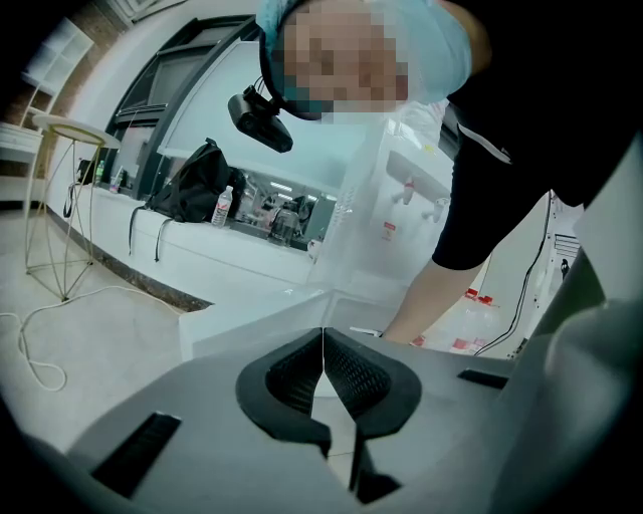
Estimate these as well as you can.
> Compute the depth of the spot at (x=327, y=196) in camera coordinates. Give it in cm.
101.4 cm
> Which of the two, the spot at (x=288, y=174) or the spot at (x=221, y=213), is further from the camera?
the spot at (x=288, y=174)
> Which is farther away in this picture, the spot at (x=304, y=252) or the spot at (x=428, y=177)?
the spot at (x=304, y=252)
